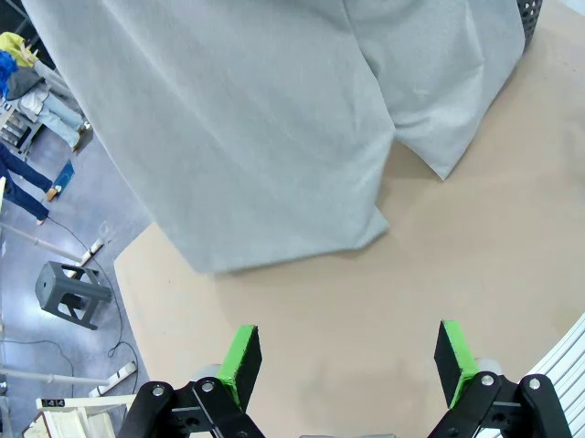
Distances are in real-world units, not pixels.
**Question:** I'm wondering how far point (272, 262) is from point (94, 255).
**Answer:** 7.0 ft

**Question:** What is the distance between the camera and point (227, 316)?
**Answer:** 1.6 ft

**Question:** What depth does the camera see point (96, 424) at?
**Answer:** 4.2 ft

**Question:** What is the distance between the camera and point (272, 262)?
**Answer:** 1.6 ft

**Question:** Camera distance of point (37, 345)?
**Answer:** 6.7 ft

